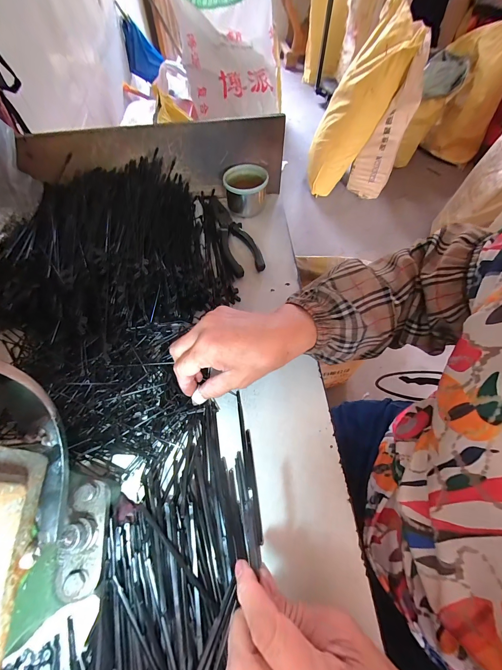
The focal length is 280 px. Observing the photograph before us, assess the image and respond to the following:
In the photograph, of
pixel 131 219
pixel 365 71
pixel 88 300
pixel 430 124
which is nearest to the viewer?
pixel 88 300

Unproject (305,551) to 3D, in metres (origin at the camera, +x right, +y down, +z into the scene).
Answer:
(0.047, 0.189, 0.233)

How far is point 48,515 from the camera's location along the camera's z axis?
0.171 meters

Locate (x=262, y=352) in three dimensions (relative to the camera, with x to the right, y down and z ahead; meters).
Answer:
(0.009, 0.016, 0.244)

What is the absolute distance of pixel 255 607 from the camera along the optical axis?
152 mm

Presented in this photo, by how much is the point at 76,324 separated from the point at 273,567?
31.3 centimetres

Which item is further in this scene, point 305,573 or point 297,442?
point 297,442

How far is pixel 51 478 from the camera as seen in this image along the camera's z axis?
0.581 feet

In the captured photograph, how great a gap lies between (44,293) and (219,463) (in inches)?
10.79

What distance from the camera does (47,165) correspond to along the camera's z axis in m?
0.439

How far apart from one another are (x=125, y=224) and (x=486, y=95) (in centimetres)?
261.2

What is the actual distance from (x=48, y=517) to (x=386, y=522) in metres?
0.326

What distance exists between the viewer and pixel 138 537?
22.1cm

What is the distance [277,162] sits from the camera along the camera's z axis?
0.488m

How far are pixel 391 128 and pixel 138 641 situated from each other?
202.3 centimetres

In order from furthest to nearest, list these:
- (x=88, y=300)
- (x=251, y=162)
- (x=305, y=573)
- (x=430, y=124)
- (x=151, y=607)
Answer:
(x=430, y=124) → (x=251, y=162) → (x=88, y=300) → (x=305, y=573) → (x=151, y=607)

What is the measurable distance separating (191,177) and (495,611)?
61.2 centimetres

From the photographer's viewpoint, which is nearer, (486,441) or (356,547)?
(486,441)

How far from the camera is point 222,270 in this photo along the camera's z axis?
0.396 meters

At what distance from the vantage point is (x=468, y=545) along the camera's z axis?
226mm

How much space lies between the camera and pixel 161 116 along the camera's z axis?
948 mm

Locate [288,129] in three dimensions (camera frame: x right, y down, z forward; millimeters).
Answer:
(275, -1531, 2148)
